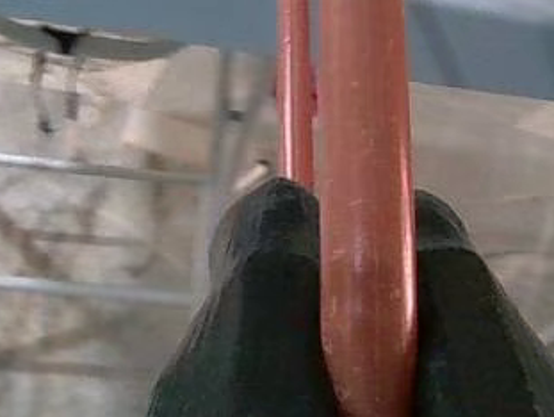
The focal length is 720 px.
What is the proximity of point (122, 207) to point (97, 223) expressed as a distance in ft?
0.175

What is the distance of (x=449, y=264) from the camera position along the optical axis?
0.232ft

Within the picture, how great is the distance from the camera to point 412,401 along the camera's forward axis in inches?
2.45

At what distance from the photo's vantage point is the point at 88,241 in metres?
1.130

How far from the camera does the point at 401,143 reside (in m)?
0.069

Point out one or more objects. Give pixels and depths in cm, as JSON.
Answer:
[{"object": "pink bar", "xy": [360, 123], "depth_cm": 6.8}]

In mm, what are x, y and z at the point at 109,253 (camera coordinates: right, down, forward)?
(-257, 69, 1120)

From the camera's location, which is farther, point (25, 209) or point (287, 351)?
point (25, 209)

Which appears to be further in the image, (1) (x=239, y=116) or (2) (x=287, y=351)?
(1) (x=239, y=116)

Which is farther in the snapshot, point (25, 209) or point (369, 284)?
point (25, 209)

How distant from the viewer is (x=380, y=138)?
67mm

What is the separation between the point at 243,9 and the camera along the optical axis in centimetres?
31.2

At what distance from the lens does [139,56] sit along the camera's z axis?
0.822 meters

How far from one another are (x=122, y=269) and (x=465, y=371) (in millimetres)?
1076

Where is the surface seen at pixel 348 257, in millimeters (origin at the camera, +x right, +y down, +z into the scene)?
(6, 4, 64)

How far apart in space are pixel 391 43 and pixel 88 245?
1097mm

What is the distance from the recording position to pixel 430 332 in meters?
0.064
